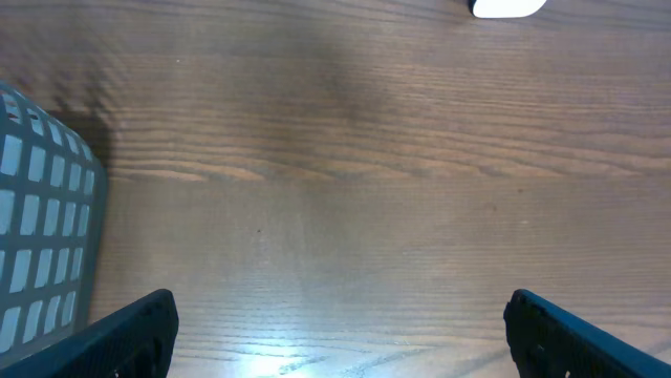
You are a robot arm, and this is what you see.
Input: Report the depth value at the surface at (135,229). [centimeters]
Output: 35.0 centimeters
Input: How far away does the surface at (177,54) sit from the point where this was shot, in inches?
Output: 15.1 inches
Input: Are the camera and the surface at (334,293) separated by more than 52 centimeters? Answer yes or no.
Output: No
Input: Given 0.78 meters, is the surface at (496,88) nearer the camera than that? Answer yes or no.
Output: Yes
